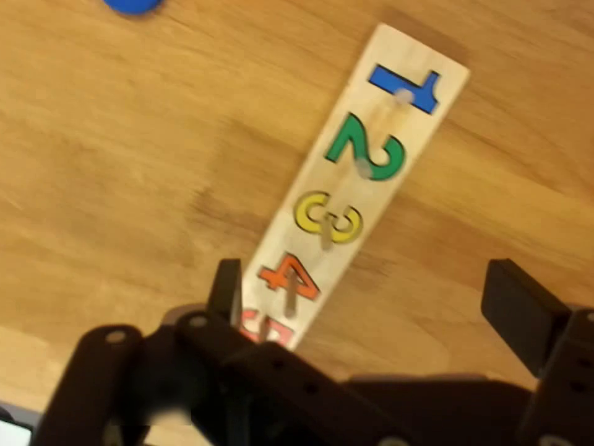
(1) How far is the stand at (314,180) from me, looking through this camera (centimetres)? Reply in plain English.
Solution: I'd estimate 26.6 centimetres.
(2) Along the viewing direction, how far away is pixel (490,251) (centimetres)? Reply in plain English.
Solution: Approximately 28.7 centimetres.
(3) I'd like the distance from the camera to pixel (385,395). Measure in centimetres. Reply in plain English.
Solution: 9.2 centimetres.
(4) Is the gap between the camera and pixel (398,340) smaller than 19 centimetres?
Solution: No.
(5) Pixel (486,259) or pixel (184,93), farther from camera? Reply in plain English.
Solution: Pixel (486,259) is deeper.
(6) Based on this photo, what's the distance between the stand at (314,180) and pixel (398,340) (centimetres)? Reply in plain English.
Solution: Around 13.1 centimetres.
(7) Looking at this photo, what's the depth of pixel (226,57) (centimetres)? Reply in plain English.
Solution: Estimated at 24.3 centimetres.
(8) Checking: how far is pixel (51,147) from my camera right now (centimetres)? Reply in plain English.
Solution: The depth is 26.3 centimetres.
